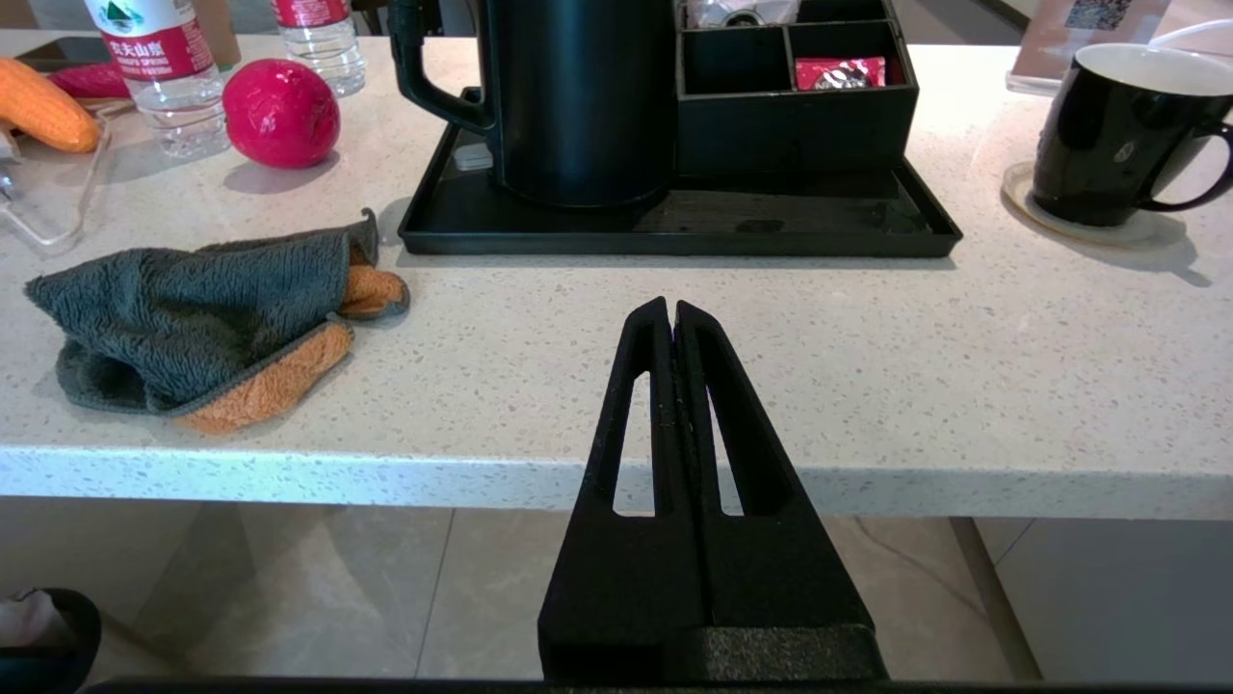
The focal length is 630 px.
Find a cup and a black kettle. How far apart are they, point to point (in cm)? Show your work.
Cup: pixel (1144, 97), depth ~ 37.0 cm
Black kettle: pixel (575, 112), depth ~ 39.7 cm
Difference in the image plane ~ 34.1 cm
Depth difference = 39.7 - 37.0 = 2.7 cm
Distance = sqrt(difference in the image plane**2 + depth difference**2) = sqrt(34.1**2 + 2.7**2) = 34.2 cm
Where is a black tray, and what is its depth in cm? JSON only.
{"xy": [853, 213], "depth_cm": 44.3}
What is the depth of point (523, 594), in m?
1.148
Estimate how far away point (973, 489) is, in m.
0.296
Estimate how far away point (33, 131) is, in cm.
48.7
